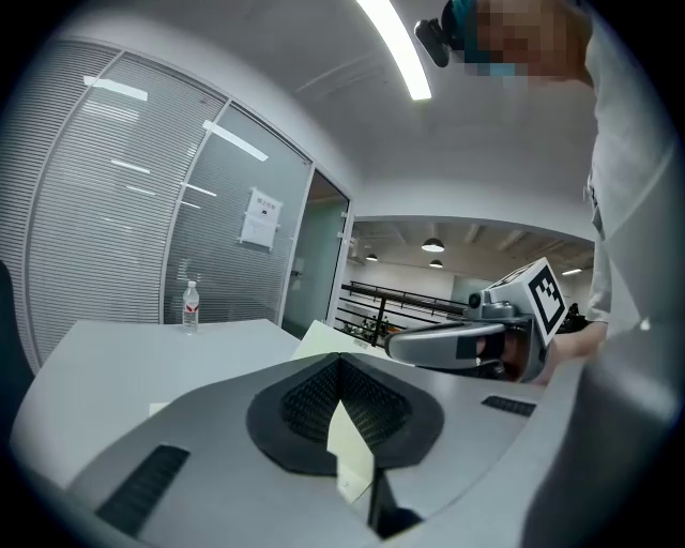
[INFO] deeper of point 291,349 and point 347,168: Point 347,168
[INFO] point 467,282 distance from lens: 497cm
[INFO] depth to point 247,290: 131cm
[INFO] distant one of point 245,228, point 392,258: Point 392,258
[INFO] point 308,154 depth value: 153cm
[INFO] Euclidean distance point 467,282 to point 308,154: 620cm
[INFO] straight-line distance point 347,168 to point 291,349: 247cm
